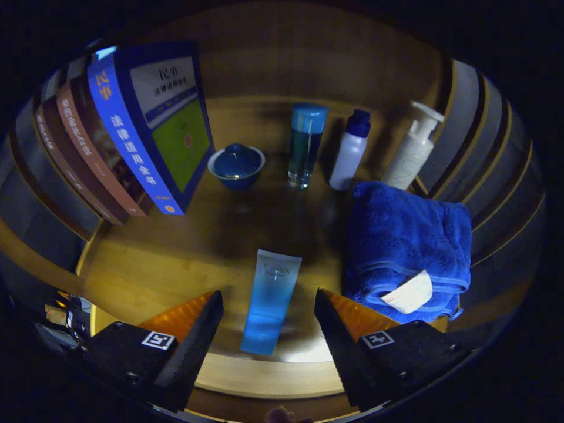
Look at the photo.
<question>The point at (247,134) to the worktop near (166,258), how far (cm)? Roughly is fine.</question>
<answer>Just about 25cm.</answer>
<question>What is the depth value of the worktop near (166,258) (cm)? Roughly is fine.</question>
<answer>Looks like 20cm.</answer>
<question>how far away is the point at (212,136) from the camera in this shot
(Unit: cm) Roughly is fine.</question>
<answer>That's 30cm.</answer>
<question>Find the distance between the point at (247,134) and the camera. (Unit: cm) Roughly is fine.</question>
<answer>30cm from the camera.</answer>
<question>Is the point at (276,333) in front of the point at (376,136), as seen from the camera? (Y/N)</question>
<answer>Y</answer>
